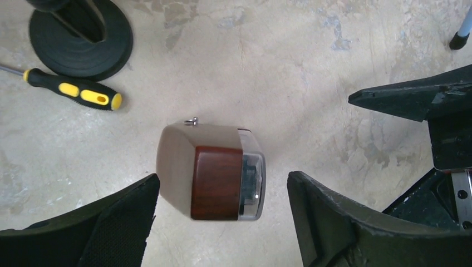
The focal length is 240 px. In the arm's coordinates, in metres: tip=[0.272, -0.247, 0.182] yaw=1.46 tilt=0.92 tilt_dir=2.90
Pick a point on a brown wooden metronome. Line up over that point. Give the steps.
Brown wooden metronome: at (210, 156)
Where the gripper would land: (227, 176)
Error right in the picture: about -0.012 m
Error up in the picture: about 0.013 m
Picture right, in the arm's axes = (cos(yaw), sin(yaw)) = (cos(1.46), sin(1.46)) = (0.111, 0.994)
Picture up, in the arm's axes = (-sin(yaw), cos(yaw)) = (-0.994, 0.111)
Move = error right * picture right + error up * picture up = -0.012 * (0.111, 0.994) + 0.013 * (-0.994, 0.111) = (-0.014, -0.010) m
New position = tip + move = (0.272, -0.247) + (-0.014, -0.010) = (0.258, -0.257) m
Length of the move = sqrt((-0.014)^2 + (-0.010)^2) = 0.017 m
Already lined up (within 0.02 m)? 0.017 < 0.02, so yes
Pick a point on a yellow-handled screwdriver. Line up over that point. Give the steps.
Yellow-handled screwdriver: at (89, 93)
Where the gripper would land: (227, 176)
Error right in the picture: about -0.137 m
Error up in the picture: about 0.079 m
Picture right, in the arm's axes = (cos(yaw), sin(yaw)) = (cos(1.46), sin(1.46)) = (0.111, 0.994)
Picture up, in the arm's axes = (-sin(yaw), cos(yaw)) = (-0.994, 0.111)
Move = error right * picture right + error up * picture up = -0.137 * (0.111, 0.994) + 0.079 * (-0.994, 0.111) = (-0.094, -0.127) m
New position = tip + move = (0.272, -0.247) + (-0.094, -0.127) = (0.178, -0.374) m
Length of the move = sqrt((-0.094)^2 + (-0.127)^2) = 0.158 m
Already lined up (within 0.02 m)? 0.158 >= 0.02, so no
